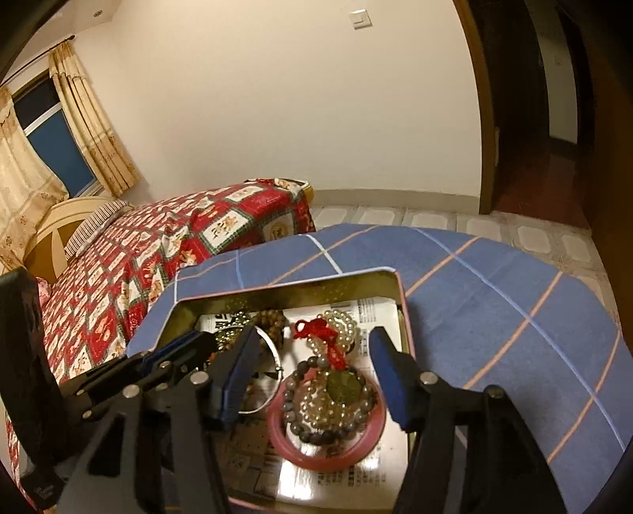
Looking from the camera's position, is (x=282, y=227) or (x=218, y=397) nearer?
(x=218, y=397)

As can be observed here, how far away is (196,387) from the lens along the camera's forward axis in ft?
0.23

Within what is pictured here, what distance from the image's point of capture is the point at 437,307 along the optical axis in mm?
165

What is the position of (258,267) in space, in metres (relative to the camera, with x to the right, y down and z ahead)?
(-0.057, -0.003, 0.267)

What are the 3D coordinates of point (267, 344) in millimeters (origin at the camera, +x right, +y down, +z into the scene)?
(-32, 56, 176)

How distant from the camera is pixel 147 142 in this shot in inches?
66.64

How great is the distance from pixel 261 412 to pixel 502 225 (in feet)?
4.37

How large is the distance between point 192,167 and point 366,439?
2.25 m

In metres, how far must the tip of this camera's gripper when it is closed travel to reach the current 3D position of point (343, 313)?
0.06

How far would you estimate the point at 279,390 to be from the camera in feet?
0.52

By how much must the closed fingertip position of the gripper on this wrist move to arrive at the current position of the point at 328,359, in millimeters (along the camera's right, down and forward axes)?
(10, 17, 10)

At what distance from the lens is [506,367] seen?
11.1cm

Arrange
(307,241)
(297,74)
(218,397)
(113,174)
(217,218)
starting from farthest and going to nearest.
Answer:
(113,174) → (297,74) → (217,218) → (307,241) → (218,397)

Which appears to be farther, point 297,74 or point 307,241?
point 297,74

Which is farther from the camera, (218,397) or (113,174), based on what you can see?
(113,174)

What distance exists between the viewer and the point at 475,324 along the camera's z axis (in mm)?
142

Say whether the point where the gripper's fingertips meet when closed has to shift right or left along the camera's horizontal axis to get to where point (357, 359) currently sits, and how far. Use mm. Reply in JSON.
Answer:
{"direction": "right", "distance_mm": 33}

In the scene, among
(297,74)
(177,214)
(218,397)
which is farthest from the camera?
(297,74)

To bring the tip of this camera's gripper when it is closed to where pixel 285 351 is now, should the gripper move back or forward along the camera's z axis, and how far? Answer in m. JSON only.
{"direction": "forward", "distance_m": 0.054}

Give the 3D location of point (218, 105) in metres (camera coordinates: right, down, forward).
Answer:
(-0.599, -1.092, 1.258)

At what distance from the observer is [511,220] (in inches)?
36.72

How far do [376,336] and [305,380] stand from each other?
66mm

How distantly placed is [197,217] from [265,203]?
0.511 feet

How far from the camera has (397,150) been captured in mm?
1057

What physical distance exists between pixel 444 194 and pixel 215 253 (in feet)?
3.91

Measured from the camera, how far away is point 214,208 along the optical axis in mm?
475

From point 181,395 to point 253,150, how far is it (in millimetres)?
1659
